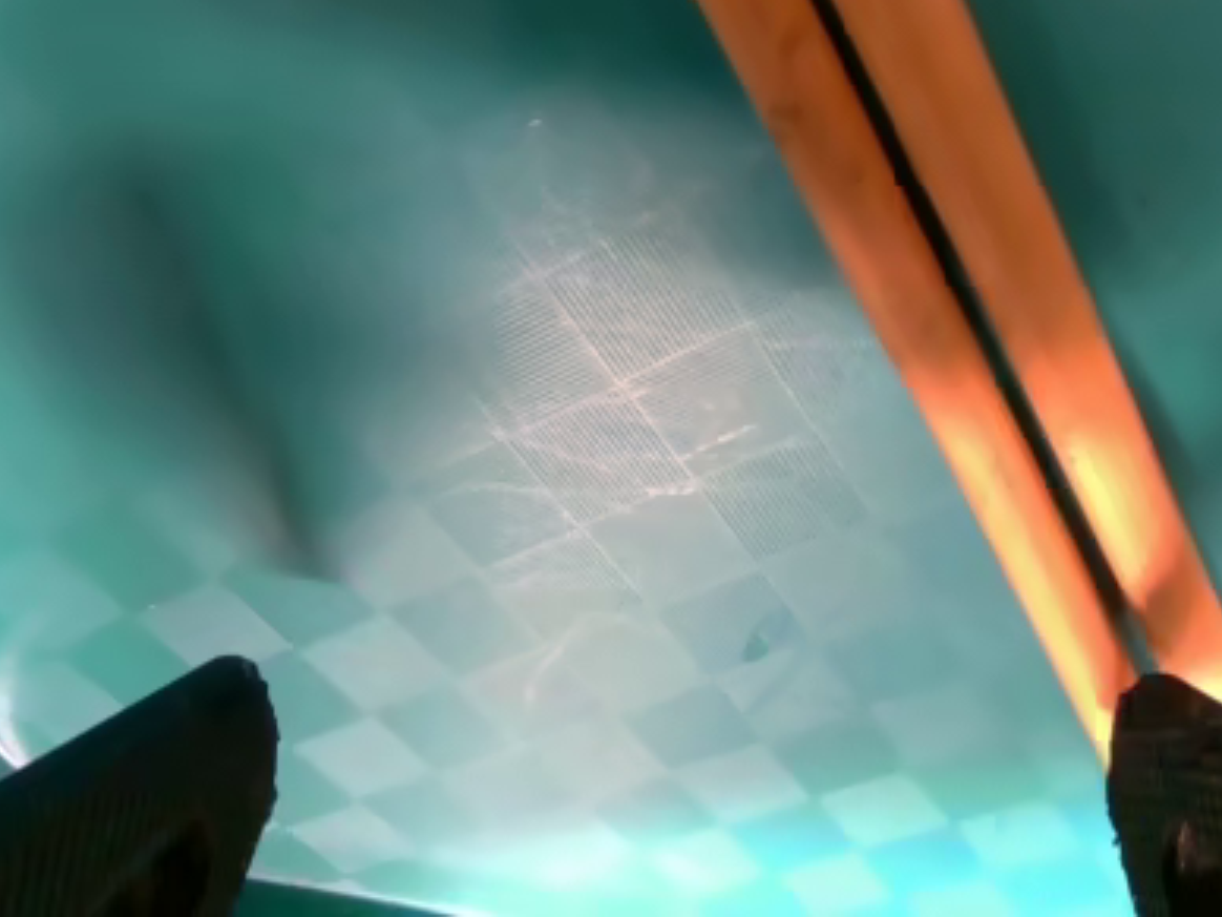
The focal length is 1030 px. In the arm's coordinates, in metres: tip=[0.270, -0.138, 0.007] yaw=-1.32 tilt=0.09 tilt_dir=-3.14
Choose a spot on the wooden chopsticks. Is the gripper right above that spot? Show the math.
Wooden chopsticks: at (949, 285)
Where the gripper would land: (690, 617)
Error right in the image ≈ 0.021 m
Error up in the image ≈ 0.040 m
Image right, in the arm's axes = (cos(yaw), sin(yaw)) = (cos(-1.32), sin(-1.32)) = (0.248, -0.969)
Image up, in the arm's axes = (-sin(yaw), cos(yaw)) = (0.969, 0.248)
Move = error right × image right + error up × image up = 0.021 × (0.248, -0.969) + 0.040 × (0.969, 0.248) = (0.044, -0.010) m
Goal = tip + move = (0.270, -0.138) + (0.044, -0.010) = (0.314, -0.148) m
Distance to move = √(0.044² + (-0.010)²) = 0.045 m
Lined up (within 0.02 m)? 0.045 ≥ 0.02, so no
